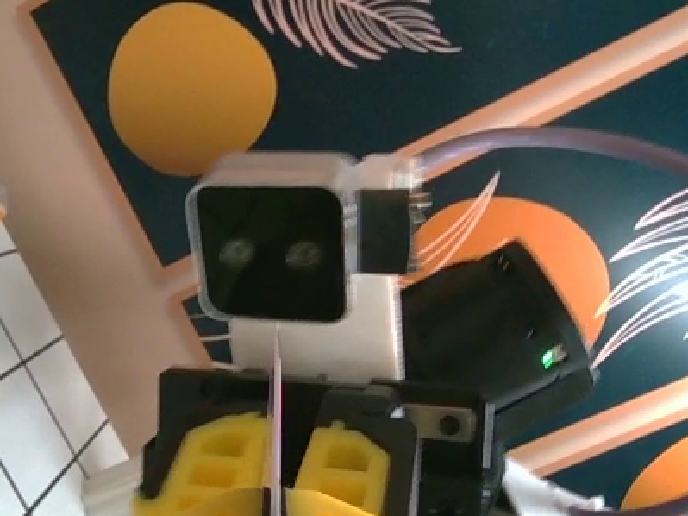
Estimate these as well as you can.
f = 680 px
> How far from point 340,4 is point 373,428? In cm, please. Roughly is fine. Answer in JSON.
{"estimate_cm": 61}
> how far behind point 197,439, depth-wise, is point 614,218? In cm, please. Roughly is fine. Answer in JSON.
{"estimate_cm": 58}
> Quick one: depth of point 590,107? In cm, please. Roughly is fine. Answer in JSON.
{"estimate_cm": 73}
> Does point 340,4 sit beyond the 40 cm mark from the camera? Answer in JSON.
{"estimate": true}
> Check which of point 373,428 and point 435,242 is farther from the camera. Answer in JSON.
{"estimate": "point 435,242"}
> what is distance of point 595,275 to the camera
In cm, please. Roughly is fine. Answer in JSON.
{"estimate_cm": 75}
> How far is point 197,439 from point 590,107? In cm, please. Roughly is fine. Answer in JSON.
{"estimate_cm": 66}
